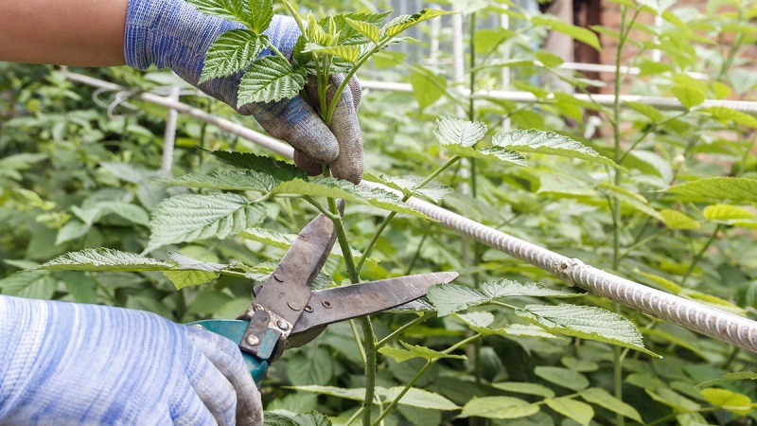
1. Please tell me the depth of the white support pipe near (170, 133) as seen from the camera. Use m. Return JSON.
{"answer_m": 1.18}
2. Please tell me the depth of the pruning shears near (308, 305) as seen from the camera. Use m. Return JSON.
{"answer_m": 0.61}
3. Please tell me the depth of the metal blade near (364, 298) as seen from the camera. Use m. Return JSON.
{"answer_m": 0.61}
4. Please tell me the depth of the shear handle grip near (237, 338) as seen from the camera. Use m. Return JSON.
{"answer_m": 0.58}
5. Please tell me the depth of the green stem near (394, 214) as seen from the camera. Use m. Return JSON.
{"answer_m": 0.60}
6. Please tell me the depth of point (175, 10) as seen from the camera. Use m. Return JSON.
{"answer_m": 0.65}
